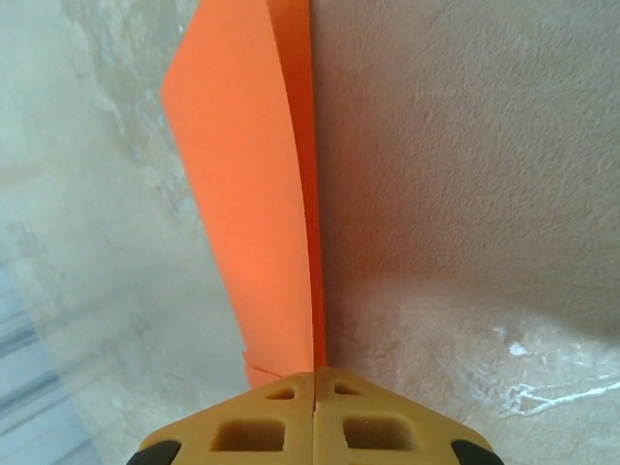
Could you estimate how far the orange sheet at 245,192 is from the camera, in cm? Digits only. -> 14.0
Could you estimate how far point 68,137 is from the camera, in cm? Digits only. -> 23.8
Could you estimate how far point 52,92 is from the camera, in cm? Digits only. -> 23.1
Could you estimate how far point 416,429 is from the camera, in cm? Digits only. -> 6.7
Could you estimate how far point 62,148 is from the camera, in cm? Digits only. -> 25.1
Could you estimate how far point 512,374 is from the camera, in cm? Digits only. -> 10.1
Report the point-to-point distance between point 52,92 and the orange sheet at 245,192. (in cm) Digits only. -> 15.9
